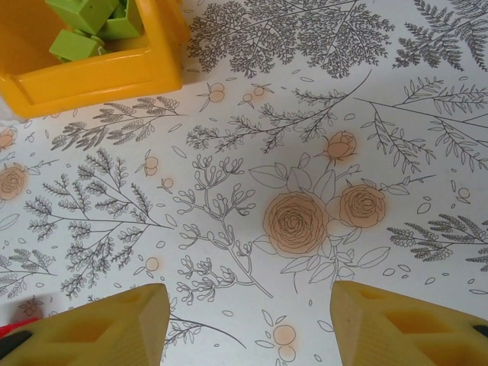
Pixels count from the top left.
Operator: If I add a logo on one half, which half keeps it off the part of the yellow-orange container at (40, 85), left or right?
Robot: Right.
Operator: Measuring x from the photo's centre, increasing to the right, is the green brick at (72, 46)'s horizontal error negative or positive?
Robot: Negative.
